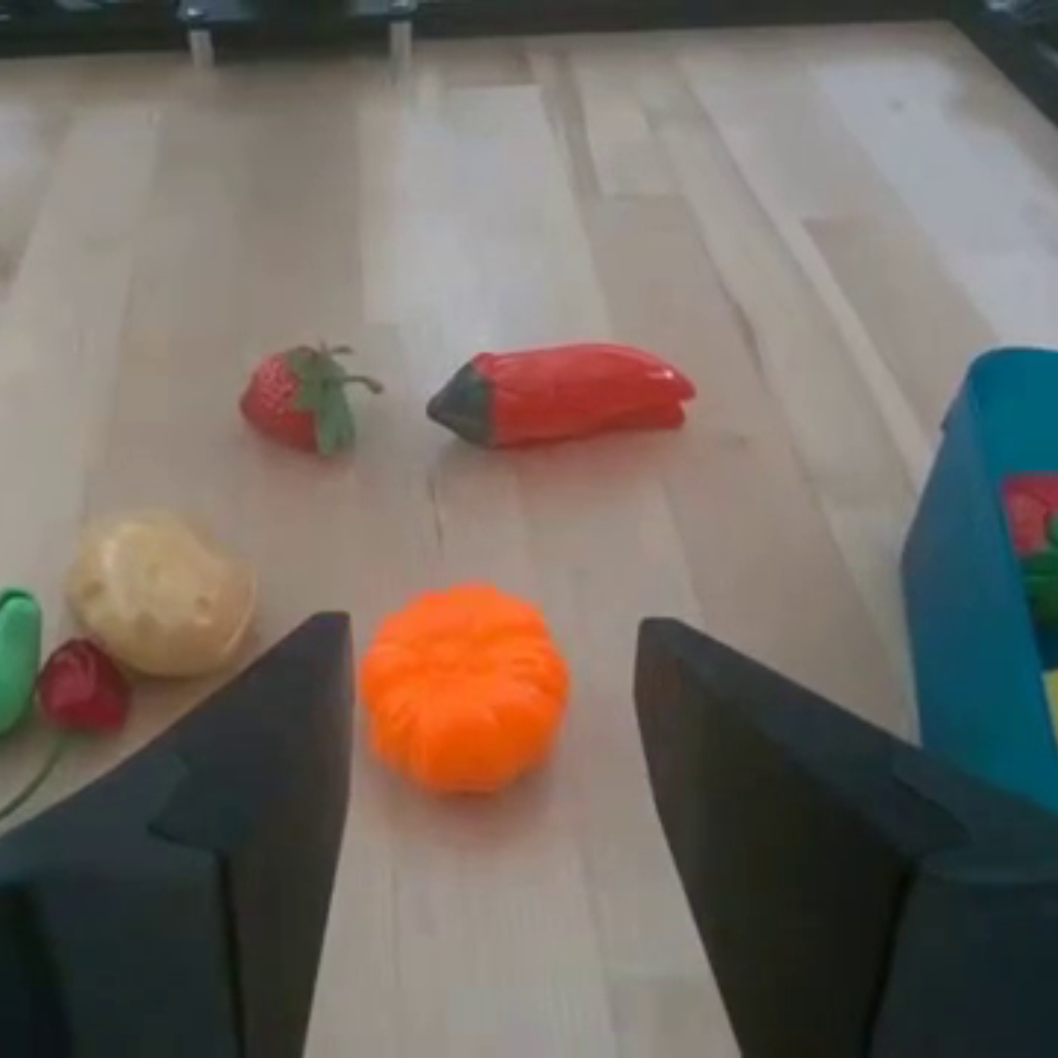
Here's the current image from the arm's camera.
Planning a pinch grasp on the potato: how wide is it? In centimetres, please. Return JSON.

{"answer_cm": 5.3}

Range to the potato? In centimetres, please. Return JSON.

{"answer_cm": 24.5}

